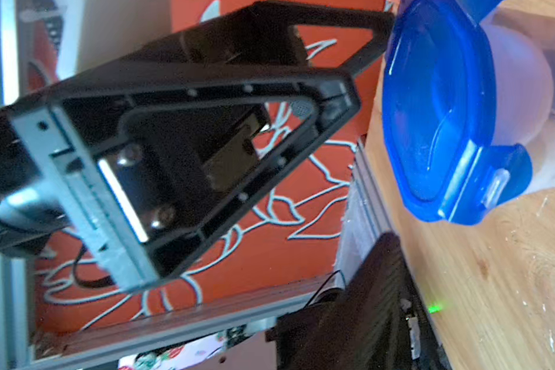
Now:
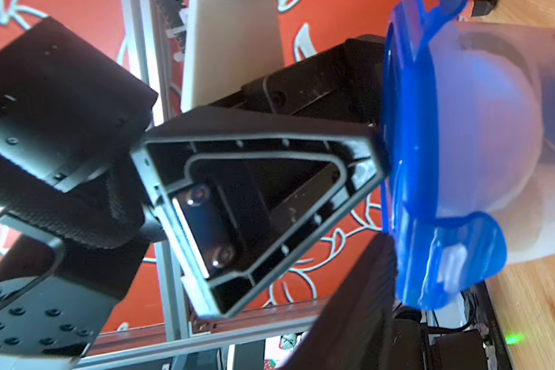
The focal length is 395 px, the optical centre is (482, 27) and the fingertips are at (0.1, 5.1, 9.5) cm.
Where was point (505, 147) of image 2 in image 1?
[532, 99]
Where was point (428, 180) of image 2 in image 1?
[489, 118]
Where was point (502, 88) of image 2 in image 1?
[531, 56]
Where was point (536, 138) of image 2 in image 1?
[550, 94]
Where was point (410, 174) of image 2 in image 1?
[477, 112]
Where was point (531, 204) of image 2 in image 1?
[538, 146]
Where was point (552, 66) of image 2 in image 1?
out of view
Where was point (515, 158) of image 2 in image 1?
[536, 107]
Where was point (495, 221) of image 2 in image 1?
[527, 152]
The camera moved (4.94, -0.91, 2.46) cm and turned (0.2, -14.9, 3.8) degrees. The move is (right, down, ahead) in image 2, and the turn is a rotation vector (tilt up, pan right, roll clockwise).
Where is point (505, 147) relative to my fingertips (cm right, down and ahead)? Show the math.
In image 1: (532, 99)
Lens distortion: small
Without the rotation = (532, 99) rotated by (-0.2, 14.9, -3.8) degrees = (648, 98)
Disparity in x = 648 − 505 = 143 px
Pixels from centre = 648 − 482 = 166 px
Depth = (focal length × move right − pixels from centre × move ahead) ÷ disparity = (395 × 4.94 − 166 × 2.46) ÷ 143 = (1951.3 − 408.36) ÷ 143 = 1542.94 ÷ 143 = 10.8 cm
Right of the camera ≈ 0.6 cm
Down from the camera ≈ 3.1 cm
Offset = (right, down, depth) − fingertips = (0.6, 3.1, 10.8) − (0.1, 5.1, 9.5) = (0.5, -2.0, 1.3) cm
Is that point where the fingertips would close? no
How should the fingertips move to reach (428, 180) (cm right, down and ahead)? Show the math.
In image 1: (489, 118)
Lens distortion: small
Without the rotation = (489, 118) rotated by (-0.2, 14.9, -3.8) degrees = (601, 119)
Disparity in x = 601 − 428 = 173 px
Pixels from centre = 601 − 482 = 119 px
Depth = (focal length × move right − pixels from centre × move ahead) ÷ disparity = (395 × 4.94 − 119 × 2.46) ÷ 173 = (1951.3 − 292.74) ÷ 173 = 1658.56 ÷ 173 = 9.6 cm
Right of the camera ≈ -1.3 cm
Down from the camera ≈ 3.5 cm
Offset = (right, down, depth) − fingertips = (-1.3, 3.5, 9.6) − (0.1, 5.1, 9.5) = (-1.4, -1.6, 0.1) cm
Is that point where the fingertips would close? maybe
